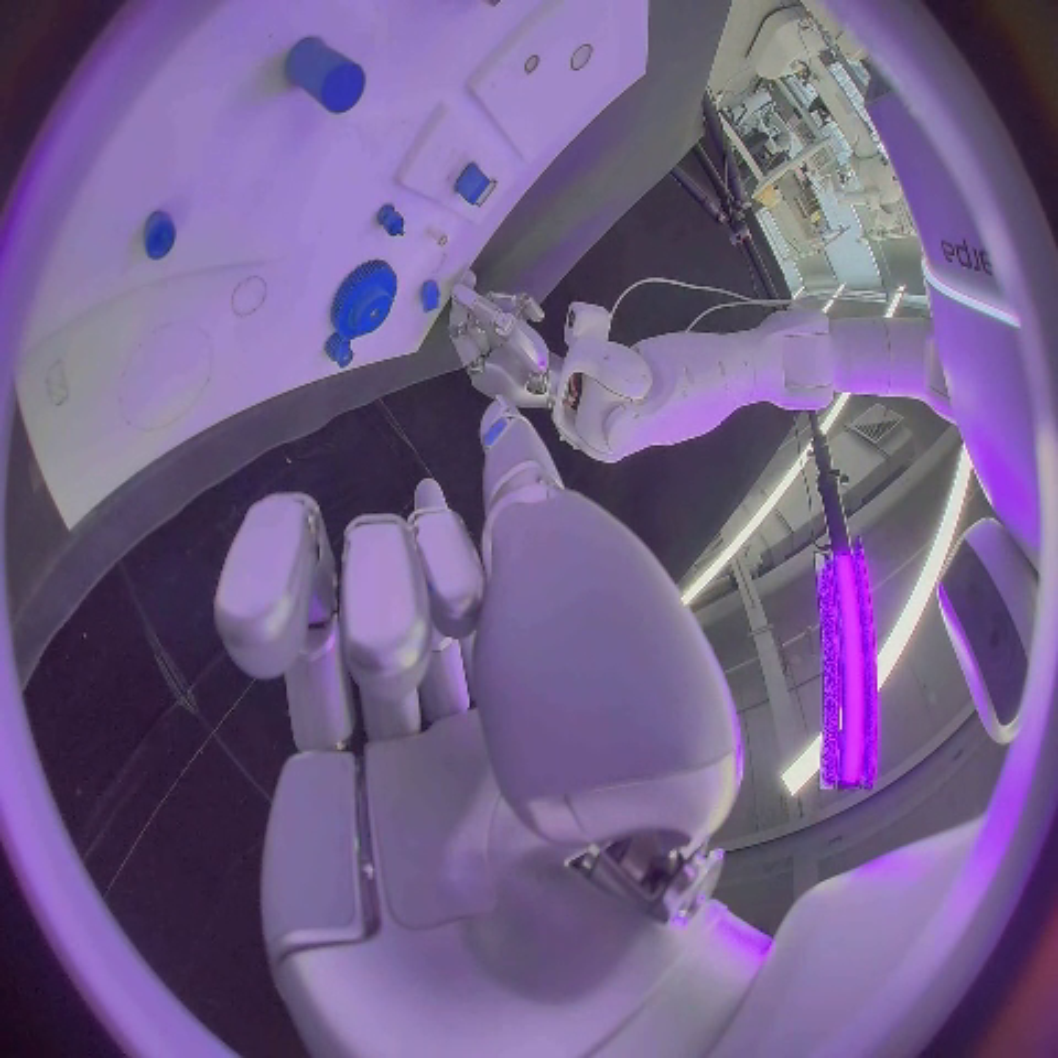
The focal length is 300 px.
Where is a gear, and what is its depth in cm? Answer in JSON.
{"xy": [364, 294], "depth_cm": 18.6}
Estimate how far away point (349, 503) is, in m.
0.778
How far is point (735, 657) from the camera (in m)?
2.183
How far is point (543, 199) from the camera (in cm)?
28.0
